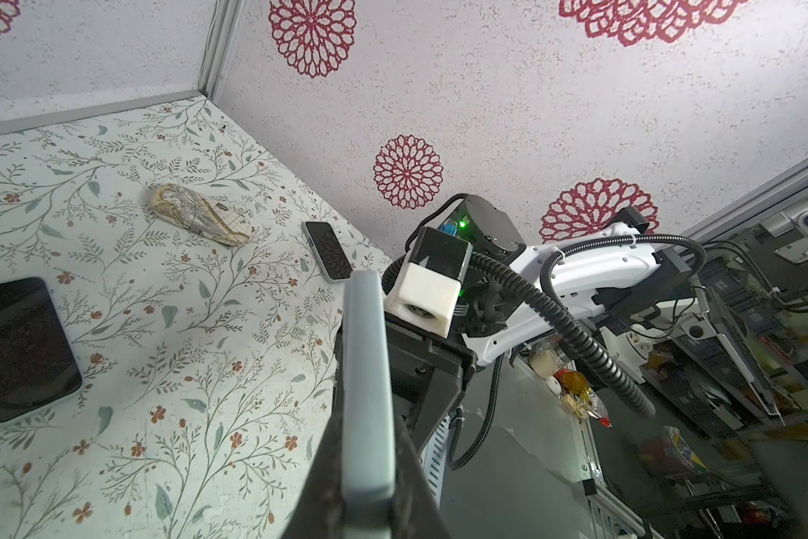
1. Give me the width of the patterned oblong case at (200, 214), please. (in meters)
0.057 m
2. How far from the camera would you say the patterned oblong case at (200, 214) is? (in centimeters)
52.9 cm
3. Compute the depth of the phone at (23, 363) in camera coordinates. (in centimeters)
33.0 cm
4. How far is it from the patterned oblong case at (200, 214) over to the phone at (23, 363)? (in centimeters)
26.7 cm
